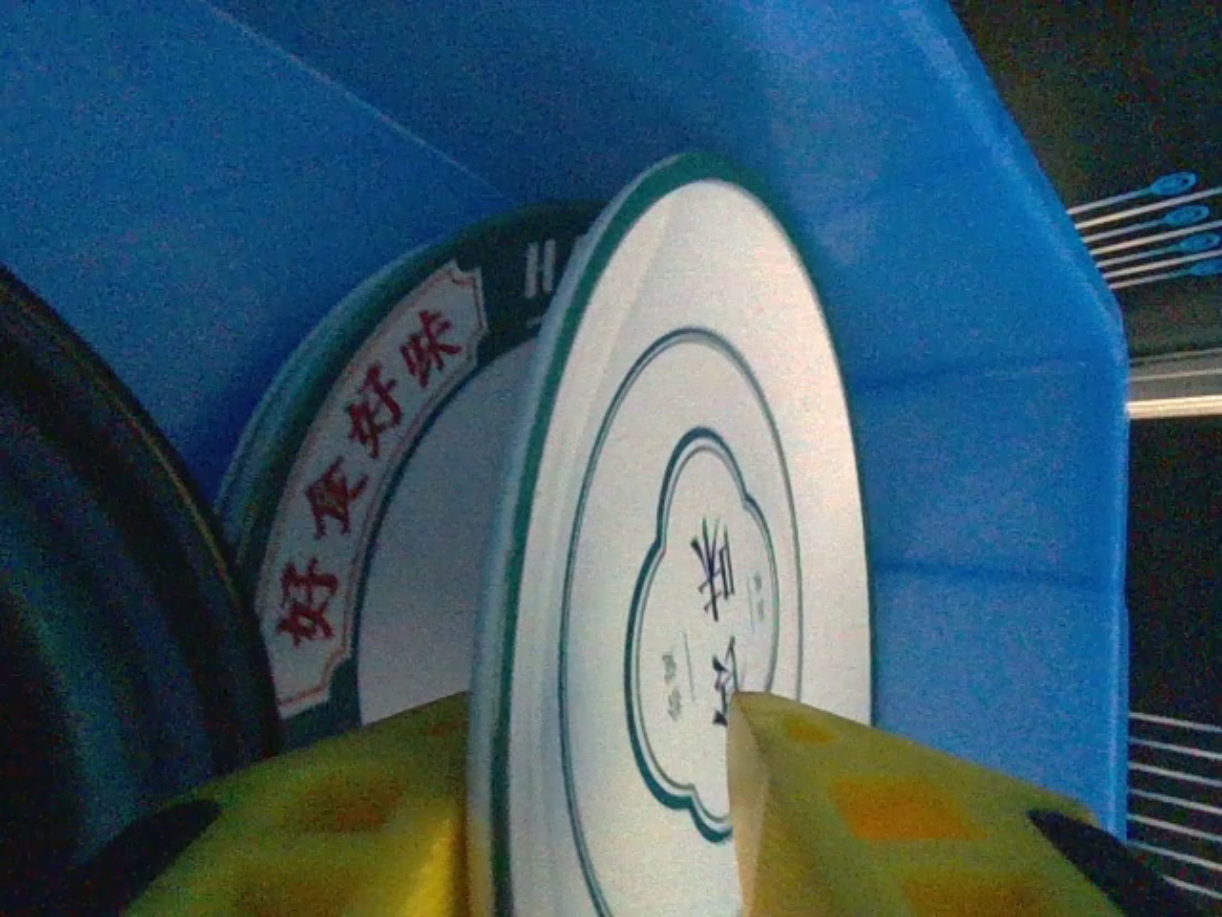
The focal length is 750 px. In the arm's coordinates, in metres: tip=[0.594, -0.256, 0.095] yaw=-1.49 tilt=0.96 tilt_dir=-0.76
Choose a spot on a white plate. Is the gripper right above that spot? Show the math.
White plate: pixel (669, 575)
Where the gripper would land: (573, 718)
Gap right in the picture ≈ 0.029 m
Gap up in the picture ≈ 0.018 m
Picture right, in the arm's axes = (cos(yaw), sin(yaw)) = (cos(-1.49), sin(-1.49)) = (0.081, -0.997)
Picture up, in the arm's axes = (-sin(yaw), cos(yaw)) = (0.997, 0.081)
Move = gap right · picture right + gap up · picture up = 0.029 · (0.081, -0.997) + 0.018 · (0.997, 0.081) = (0.020, -0.027) m
Target = tip + move = (0.594, -0.256) + (0.020, -0.027) = (0.614, -0.283) m
Length of the move = √(0.020² + (-0.027)²) = 0.034 m
Lined up (within 0.02 m)? 0.034 ≥ 0.02, so no
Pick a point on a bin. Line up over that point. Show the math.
Bin: pixel (993, 478)
Where the gripper would land: (573, 718)
Gap right in the picture ≈ 0.154 m
Gap up in the picture ≈ 0.041 m
Picture right, in the arm's axes = (cos(yaw), sin(yaw)) = (cos(-1.49), sin(-1.49)) = (0.081, -0.997)
Picture up, in the arm's axes = (-sin(yaw), cos(yaw)) = (0.997, 0.081)
Move = gap right · picture right + gap up · picture up = 0.154 · (0.081, -0.997) + 0.041 · (0.997, 0.081) = (0.053, -0.150) m
Target = tip + move = (0.594, -0.256) + (0.053, -0.150) = (0.647, -0.406) m
Length of the move = √(0.053² + (-0.150)²) = 0.159 m
Lined up before the move (within 0.02 m)? 0.159 ≥ 0.02, so no
